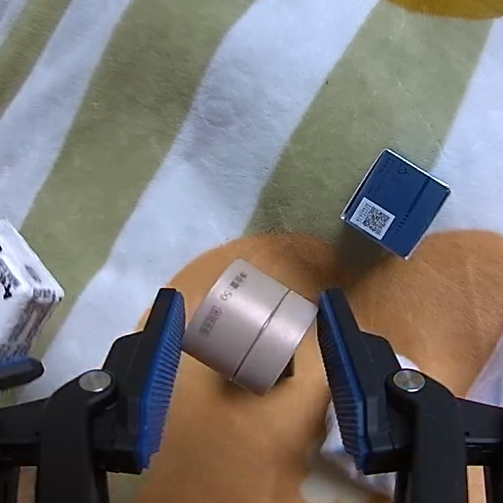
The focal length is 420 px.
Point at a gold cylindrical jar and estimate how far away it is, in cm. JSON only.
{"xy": [251, 334], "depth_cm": 10.7}
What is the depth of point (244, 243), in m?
0.235
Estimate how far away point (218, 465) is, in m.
0.194
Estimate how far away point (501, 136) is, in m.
0.196
